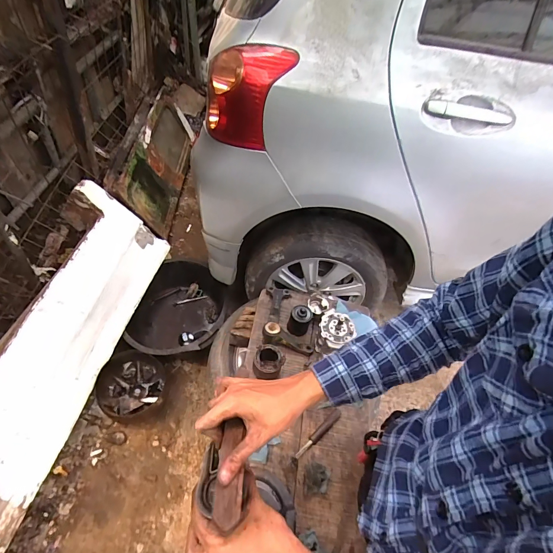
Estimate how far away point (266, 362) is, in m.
0.833
